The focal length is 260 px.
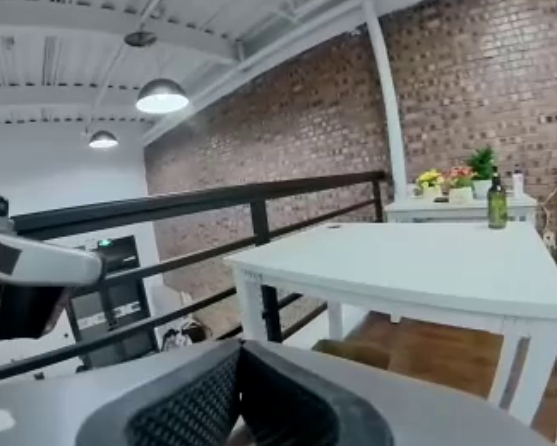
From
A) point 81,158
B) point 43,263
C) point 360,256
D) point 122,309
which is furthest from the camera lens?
point 122,309

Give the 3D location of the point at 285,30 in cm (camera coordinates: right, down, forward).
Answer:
(12.5, -212.2, 248.7)

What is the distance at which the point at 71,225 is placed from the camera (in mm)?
543

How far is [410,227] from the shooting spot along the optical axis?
2.858 ft

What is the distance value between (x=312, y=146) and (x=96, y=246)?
5.13 m

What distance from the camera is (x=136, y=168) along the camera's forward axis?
529.6 centimetres

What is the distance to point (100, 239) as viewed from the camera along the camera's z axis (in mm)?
4971

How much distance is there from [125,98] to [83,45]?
1468mm

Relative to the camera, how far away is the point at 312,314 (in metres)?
1.39

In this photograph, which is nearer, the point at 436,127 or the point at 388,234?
the point at 388,234

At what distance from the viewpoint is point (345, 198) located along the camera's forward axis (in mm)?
2472

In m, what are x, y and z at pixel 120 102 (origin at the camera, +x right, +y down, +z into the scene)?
(-2.534, -2.002, 3.538)

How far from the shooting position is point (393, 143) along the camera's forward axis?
76.17 inches

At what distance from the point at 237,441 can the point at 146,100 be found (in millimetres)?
2465

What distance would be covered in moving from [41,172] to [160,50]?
3.53 meters

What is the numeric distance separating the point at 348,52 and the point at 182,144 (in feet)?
10.55

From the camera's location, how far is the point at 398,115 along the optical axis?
6.224 ft

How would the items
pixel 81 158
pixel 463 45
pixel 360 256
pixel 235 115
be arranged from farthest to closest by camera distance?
pixel 81 158 → pixel 235 115 → pixel 463 45 → pixel 360 256

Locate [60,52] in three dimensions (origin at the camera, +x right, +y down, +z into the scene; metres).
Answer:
(-2.492, -2.038, 2.081)

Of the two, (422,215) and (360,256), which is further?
(422,215)

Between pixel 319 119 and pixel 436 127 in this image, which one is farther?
pixel 319 119

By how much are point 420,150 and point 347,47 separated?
1.15 metres

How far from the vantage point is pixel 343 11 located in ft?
6.24
